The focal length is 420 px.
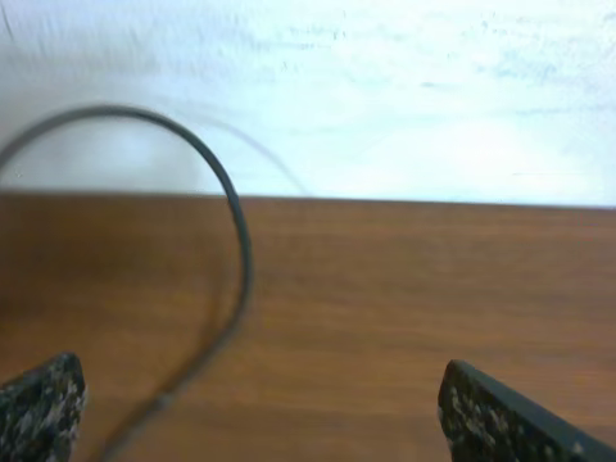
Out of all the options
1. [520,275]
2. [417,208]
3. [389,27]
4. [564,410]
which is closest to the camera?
[389,27]

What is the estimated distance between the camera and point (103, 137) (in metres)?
0.261

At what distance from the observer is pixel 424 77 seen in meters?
0.227

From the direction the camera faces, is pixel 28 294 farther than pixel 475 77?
Yes

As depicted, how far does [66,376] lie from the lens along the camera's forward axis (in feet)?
0.266

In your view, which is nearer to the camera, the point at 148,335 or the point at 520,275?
the point at 148,335

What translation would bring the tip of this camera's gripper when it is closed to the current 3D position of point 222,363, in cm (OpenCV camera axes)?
(-4.4, 4.9, 16.2)

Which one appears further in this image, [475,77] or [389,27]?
[475,77]

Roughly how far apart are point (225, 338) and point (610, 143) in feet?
0.878

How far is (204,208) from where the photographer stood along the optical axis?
1.029 feet

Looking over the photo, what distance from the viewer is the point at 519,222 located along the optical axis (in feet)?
1.047

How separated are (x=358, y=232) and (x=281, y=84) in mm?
126

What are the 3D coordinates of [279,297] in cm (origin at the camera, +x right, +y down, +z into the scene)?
(-2.0, 4.5, 28.1)

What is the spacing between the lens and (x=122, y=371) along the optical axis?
250mm

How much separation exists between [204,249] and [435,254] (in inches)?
6.47

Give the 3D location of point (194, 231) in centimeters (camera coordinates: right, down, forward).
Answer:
(-8.5, 0.0, 30.4)

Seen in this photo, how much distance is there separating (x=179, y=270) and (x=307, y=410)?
0.126 meters

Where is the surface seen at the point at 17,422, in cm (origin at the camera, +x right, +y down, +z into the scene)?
(-4.8, 3.2, 6.4)

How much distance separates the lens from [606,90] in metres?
0.236

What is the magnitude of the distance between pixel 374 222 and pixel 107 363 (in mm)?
206

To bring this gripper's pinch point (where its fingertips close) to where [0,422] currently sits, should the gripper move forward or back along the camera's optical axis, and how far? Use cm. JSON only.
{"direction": "back", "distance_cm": 3.4}

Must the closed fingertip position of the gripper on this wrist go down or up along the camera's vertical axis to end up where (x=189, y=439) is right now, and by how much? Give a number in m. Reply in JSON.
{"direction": "down", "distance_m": 0.086}

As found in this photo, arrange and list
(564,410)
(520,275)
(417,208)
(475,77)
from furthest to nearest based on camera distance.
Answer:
(417,208) > (520,275) > (564,410) > (475,77)

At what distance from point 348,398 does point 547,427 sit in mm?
194

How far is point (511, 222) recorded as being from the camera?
0.319 m

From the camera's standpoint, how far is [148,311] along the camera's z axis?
0.271 meters

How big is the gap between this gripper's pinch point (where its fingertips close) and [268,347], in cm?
17.4
